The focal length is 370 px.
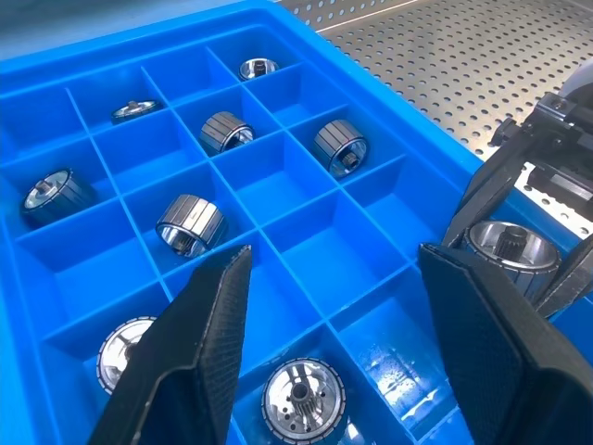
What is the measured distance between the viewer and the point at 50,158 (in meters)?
0.21

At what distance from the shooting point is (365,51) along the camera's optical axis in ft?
1.22

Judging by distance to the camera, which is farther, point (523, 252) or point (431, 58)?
point (431, 58)

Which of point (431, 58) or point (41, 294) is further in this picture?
point (431, 58)

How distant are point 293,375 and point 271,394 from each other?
0.01 metres

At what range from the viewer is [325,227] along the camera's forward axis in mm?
220

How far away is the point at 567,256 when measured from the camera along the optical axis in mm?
148

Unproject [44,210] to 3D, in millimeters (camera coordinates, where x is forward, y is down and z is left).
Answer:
(199, -8, 140)

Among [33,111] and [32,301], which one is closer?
[32,301]

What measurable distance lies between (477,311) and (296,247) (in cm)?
14.9

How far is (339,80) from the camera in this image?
0.24 metres

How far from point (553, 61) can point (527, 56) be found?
0.03 metres

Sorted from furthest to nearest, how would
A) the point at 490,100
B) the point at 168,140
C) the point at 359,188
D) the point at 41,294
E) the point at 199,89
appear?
the point at 490,100
the point at 199,89
the point at 168,140
the point at 359,188
the point at 41,294

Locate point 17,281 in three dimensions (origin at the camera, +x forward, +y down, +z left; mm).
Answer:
(150, 24, 117)

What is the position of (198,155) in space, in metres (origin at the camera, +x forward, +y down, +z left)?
(0.225, -0.043, 0.061)

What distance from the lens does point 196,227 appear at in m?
0.19

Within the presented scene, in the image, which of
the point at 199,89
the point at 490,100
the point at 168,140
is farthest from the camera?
the point at 490,100

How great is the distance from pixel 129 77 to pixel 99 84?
21 millimetres

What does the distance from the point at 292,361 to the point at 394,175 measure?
12.7 centimetres

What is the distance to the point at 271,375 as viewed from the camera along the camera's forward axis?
157 millimetres

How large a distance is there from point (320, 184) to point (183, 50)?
0.496 feet

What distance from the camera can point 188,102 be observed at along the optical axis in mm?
240

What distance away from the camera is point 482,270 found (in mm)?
77
